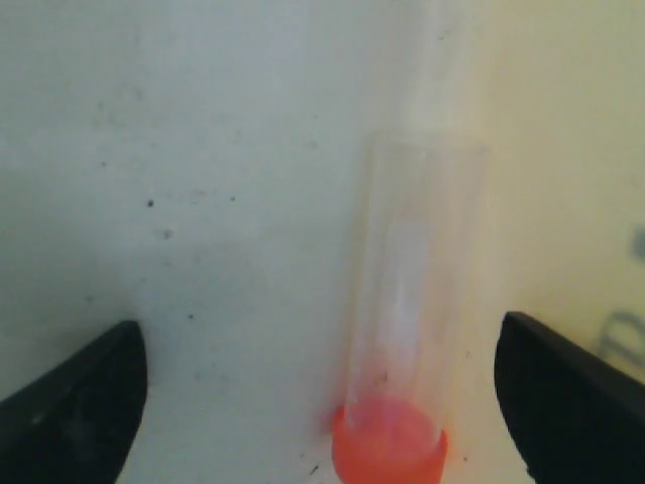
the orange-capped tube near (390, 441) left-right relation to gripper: right
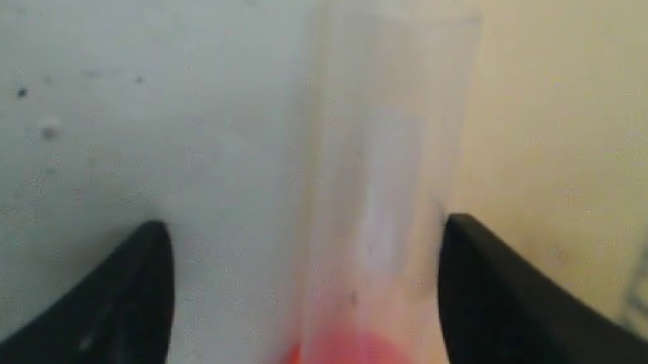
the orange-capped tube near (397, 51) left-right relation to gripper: right
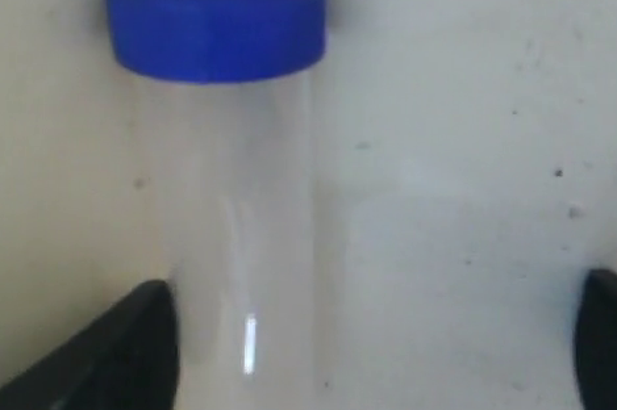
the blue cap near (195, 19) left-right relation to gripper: left
